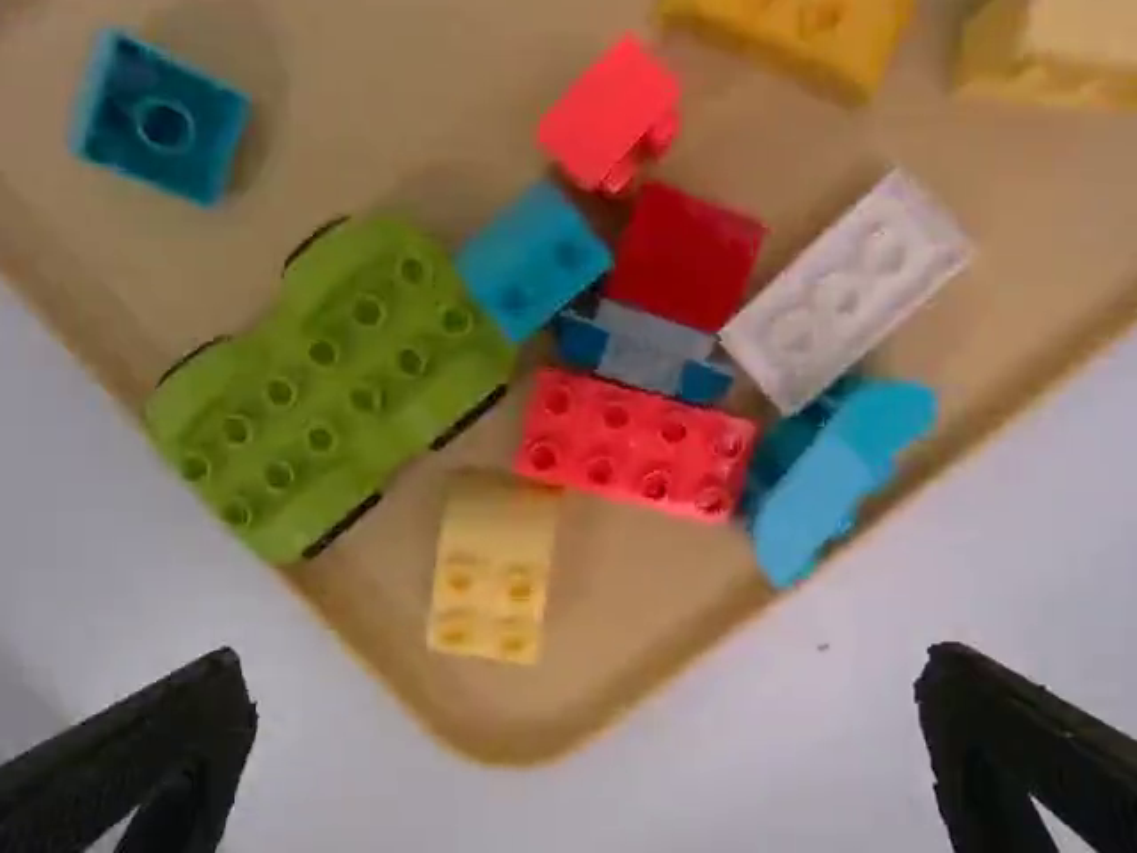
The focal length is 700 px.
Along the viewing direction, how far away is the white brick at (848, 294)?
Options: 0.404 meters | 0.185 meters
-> 0.185 meters
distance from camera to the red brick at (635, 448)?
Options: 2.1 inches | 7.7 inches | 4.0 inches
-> 7.7 inches
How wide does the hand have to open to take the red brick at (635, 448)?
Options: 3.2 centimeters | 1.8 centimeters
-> 3.2 centimeters
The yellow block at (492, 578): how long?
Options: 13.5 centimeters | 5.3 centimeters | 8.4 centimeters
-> 5.3 centimeters
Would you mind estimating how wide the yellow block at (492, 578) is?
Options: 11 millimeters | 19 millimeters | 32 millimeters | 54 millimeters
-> 32 millimeters
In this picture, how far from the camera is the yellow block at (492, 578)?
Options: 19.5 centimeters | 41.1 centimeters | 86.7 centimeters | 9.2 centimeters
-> 19.5 centimeters
